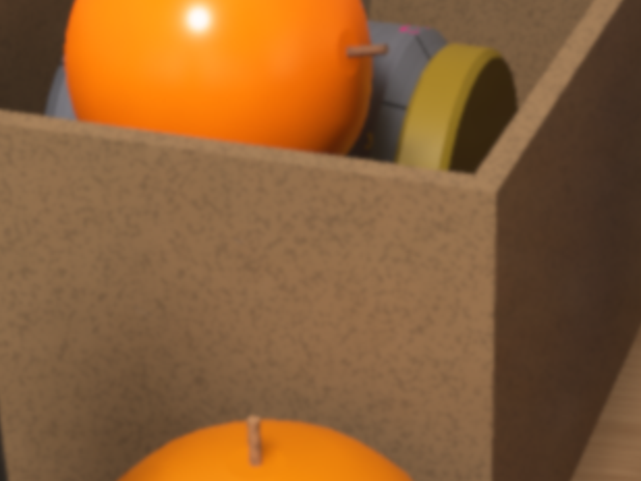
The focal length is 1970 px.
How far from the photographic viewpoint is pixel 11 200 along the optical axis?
43.2 cm

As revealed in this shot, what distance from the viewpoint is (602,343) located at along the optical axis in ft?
1.71

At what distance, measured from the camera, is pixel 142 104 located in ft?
1.50

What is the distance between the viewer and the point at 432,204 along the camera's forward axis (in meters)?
0.40

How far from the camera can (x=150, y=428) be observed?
448 mm

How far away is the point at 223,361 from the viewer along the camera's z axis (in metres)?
0.43

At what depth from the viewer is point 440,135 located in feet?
1.69
